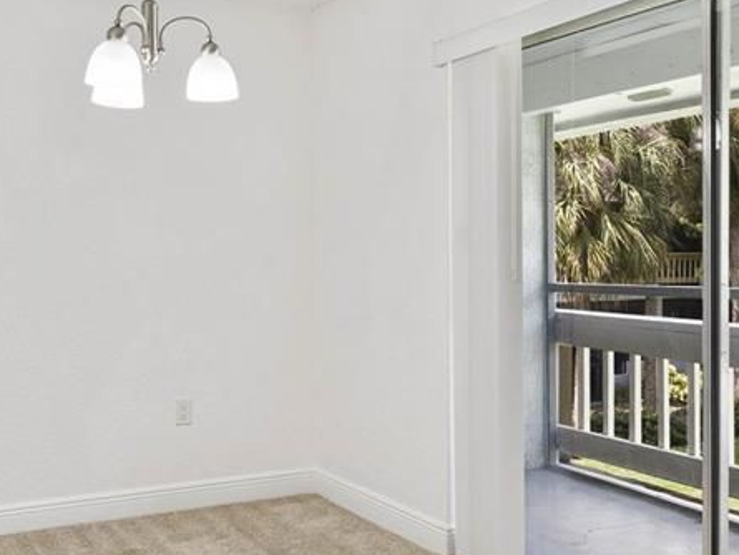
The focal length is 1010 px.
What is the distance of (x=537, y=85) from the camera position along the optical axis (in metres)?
3.54

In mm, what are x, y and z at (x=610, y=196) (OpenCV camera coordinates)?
(788, -264, 3265)

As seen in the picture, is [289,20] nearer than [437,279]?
No

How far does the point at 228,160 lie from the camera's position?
4.80 meters

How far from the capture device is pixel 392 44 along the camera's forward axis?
4.28 m

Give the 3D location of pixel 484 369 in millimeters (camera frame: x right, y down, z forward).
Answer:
(423, 338, 3699)

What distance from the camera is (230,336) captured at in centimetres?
482

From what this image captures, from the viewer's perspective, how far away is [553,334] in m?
3.53

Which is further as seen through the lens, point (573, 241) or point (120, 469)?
point (120, 469)

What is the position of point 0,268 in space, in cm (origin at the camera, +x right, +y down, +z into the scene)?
(-156, -4, 433)

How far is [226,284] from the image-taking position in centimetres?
481

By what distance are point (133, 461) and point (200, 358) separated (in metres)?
0.55

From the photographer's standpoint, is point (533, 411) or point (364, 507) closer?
point (533, 411)

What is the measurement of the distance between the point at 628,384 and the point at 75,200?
2546 mm

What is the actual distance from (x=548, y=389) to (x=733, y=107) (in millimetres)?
1230

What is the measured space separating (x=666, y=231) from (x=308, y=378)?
7.96 feet

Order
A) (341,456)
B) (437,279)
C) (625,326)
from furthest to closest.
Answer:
(341,456) → (437,279) → (625,326)

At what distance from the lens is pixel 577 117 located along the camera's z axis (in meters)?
3.37

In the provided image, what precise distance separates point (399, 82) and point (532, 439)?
63.2 inches

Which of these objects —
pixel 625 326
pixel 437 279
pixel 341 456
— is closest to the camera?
pixel 625 326

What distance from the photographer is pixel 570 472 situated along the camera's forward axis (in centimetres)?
350

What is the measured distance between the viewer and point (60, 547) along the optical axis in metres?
4.12

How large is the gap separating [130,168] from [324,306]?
44.2 inches
